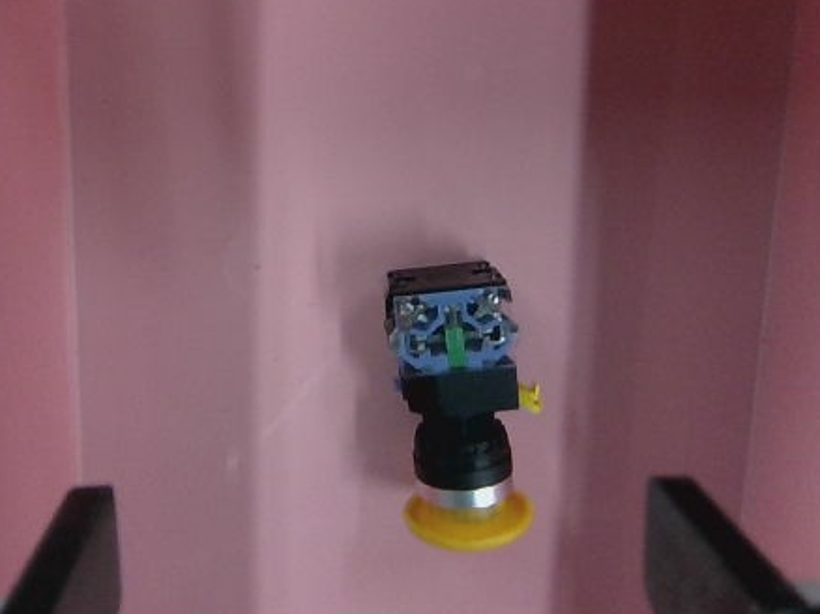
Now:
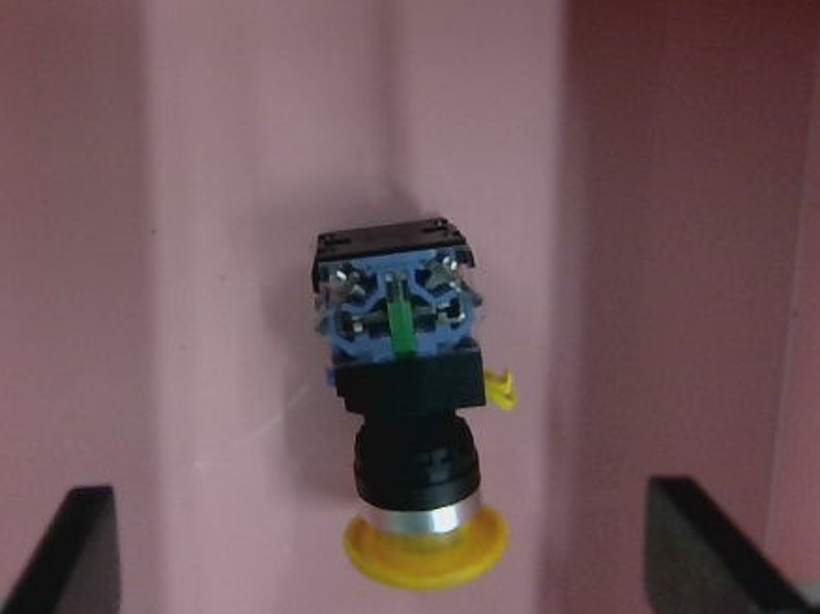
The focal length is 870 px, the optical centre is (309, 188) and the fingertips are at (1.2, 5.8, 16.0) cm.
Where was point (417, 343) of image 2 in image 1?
[467, 360]
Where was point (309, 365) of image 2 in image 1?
[377, 373]
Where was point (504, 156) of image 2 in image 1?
[535, 213]
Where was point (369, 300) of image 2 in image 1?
[431, 326]
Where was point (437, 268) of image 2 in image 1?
[483, 302]
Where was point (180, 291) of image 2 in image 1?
[277, 313]
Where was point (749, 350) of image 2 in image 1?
[728, 369]
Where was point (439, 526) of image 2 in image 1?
[480, 503]
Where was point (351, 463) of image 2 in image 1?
[410, 452]
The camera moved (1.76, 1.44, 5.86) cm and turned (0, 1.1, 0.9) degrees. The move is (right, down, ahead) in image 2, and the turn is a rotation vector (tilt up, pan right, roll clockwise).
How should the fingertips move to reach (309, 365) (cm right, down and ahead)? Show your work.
Same point in image 1: (377, 373)
Lens distortion: small
With the camera's turn undone = (377, 373) rotated by (0, -1.1, -0.9) degrees = (363, 372)
Parallax in x = 363 - 309 = 54 px
Pixels from centre = 363 - 309 = 54 px
Depth = (focal length × move right - pixels from centre × move ahead) / parallax = (870 × 1.76 - 54 × 5.86) / 54 = (1531.2 - 316.44) / 54 = 1214.76 / 54 = 22.5 cm
Right of the camera = (x - centre x) × depth / focal length = (309 - 309) × 22.5 / 870 = 0.0 cm
Down from the camera = (y - centre y) × depth / focal length = (365 - 188) × 22.5 / 870 = 4.6 cm
Offset = (right, down, depth) - fingertips = (0.0, 4.6, 22.5) - (1.2, 5.8, 16.0) = (-1.2, -1.2, 6.5) cm
Between the fingers? no
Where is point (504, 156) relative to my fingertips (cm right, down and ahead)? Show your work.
Same point in image 1: (535, 213)
Lens distortion: small
With the camera's turn undone = (535, 213) rotated by (0, -1.1, -0.9) degrees = (518, 209)
Parallax in y = 209 - 156 = 53 px
Pixels from centre = 209 - 188 = 21 px
Depth = (focal length × move down - pixels from centre × move ahead) / parallax = (870 × 1.44 - 21 × 5.86) / 53 = (1252.8 - 123.06) / 53 = 1129.74 / 53 = 21.3 cm
Right of the camera = (x - centre x) × depth / focal length = (504 - 309) × 21.3 / 870 = 4.8 cm
Down from the camera = (y - centre y) × depth / focal length = (156 - 188) × 21.3 / 870 = -0.8 cm
Offset = (right, down, depth) - fingertips = (4.8, -0.8, 21.3) - (1.2, 5.8, 16.0) = (3.6, -6.6, 5.3) cm
Between the fingers? no
